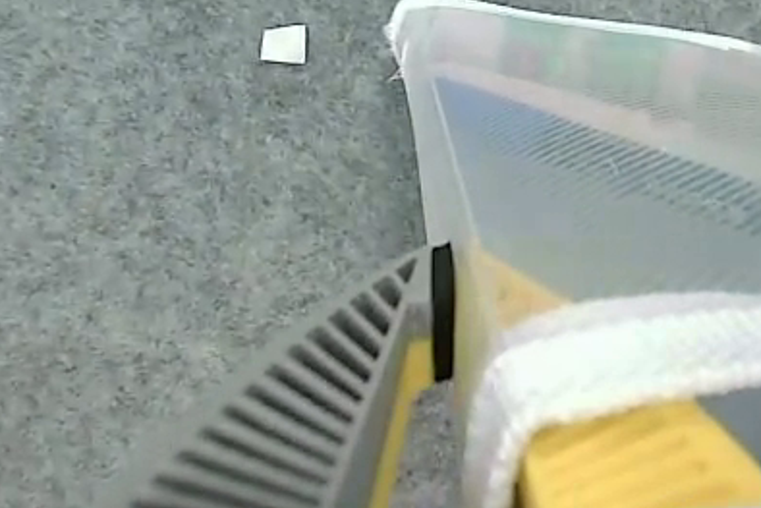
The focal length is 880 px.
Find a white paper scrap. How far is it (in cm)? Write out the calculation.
Position in the image: (282, 41)
Edge pixels: (259, 44), (308, 44)
Size in pixels = 308 − 259 = 49 px
Actual size ≈ 1.5 cm
Depth = focal length × actual size ÷ size in pixels = 880 × 1.5 ÷ 49 = 26.9 cm
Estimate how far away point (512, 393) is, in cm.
9.2
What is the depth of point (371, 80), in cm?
29.0
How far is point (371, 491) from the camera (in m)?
0.09
